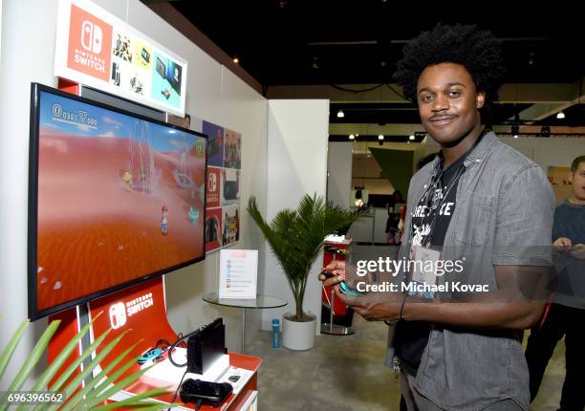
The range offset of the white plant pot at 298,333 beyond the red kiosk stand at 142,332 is 1.59 m.
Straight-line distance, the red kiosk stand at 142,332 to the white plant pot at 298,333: 1.73 m.
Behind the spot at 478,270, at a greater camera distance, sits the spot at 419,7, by 2.57 m.
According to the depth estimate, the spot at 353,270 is 1.45 m from the camera.
